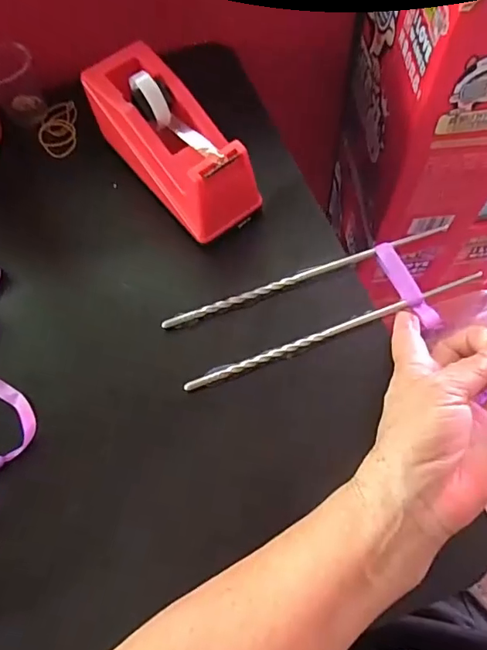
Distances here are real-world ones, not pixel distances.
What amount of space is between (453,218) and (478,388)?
30.9cm

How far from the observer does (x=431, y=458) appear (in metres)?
0.249

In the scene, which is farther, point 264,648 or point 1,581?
point 1,581

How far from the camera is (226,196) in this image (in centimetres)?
35.2

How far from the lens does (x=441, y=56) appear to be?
1.137 feet

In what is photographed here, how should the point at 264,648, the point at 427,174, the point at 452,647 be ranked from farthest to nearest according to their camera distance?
the point at 427,174
the point at 452,647
the point at 264,648

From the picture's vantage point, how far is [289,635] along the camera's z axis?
228 mm

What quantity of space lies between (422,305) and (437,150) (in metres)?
0.169

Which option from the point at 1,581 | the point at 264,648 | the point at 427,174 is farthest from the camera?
the point at 427,174

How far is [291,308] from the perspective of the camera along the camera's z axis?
14.01 inches

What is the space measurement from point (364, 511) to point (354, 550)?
0.019m

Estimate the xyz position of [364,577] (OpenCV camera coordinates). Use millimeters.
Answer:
(60, 124, 242)

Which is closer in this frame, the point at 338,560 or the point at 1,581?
the point at 338,560

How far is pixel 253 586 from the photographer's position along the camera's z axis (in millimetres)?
239

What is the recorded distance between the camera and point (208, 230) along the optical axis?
1.200 ft

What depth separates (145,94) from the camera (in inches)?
13.76

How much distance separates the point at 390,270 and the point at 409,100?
15.8cm

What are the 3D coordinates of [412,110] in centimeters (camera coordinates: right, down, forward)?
(13.9, -17.7, 40.5)

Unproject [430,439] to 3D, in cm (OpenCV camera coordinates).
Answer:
(9.5, 5.8, 24.9)

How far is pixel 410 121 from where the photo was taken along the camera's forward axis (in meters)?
0.412

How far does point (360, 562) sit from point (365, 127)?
45.5 centimetres

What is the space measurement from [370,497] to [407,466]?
0.082 ft
